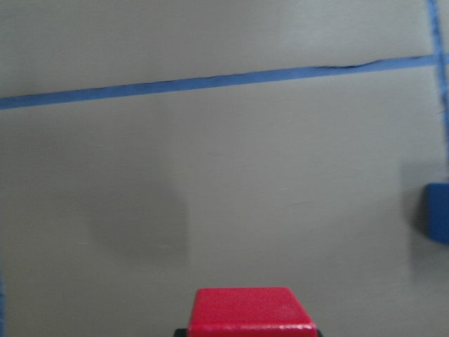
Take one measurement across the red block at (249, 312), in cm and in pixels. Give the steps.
Real span ≈ 4.9 cm
Opposite edges: (192, 312), (306, 312)
Span in the image = 306 - 192 = 114 px
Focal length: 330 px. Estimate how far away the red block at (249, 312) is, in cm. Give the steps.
Depth = focal length · real span / span in the image = 330 · 4.9 / 114 = 14.2 cm
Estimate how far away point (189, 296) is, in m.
0.28
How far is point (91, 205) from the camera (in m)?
0.28
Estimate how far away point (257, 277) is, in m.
0.28
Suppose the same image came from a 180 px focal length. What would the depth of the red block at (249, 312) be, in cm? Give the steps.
Depth = focal length · real span / span in the image = 180 · 4.9 / 114 = 7.7 cm
